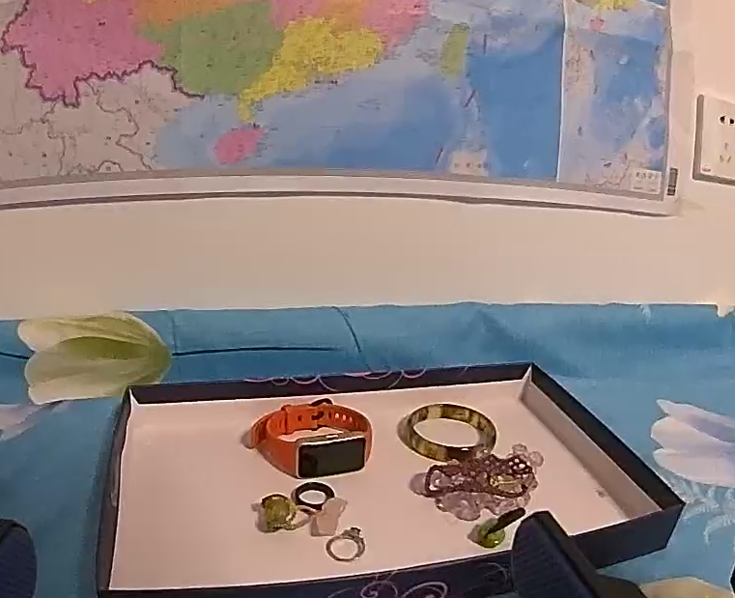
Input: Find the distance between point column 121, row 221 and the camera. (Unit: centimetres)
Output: Estimated at 43.1 cm.
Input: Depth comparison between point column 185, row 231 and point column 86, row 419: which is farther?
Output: Looks like point column 185, row 231.
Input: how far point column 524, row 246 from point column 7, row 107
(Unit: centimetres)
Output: That's roughly 44.9 cm.
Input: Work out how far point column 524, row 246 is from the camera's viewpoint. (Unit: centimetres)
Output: 52.4 cm from the camera.
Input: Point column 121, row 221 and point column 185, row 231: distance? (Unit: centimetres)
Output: About 5.2 cm apart.
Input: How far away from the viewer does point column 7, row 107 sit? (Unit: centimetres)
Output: 37.9 cm or so.
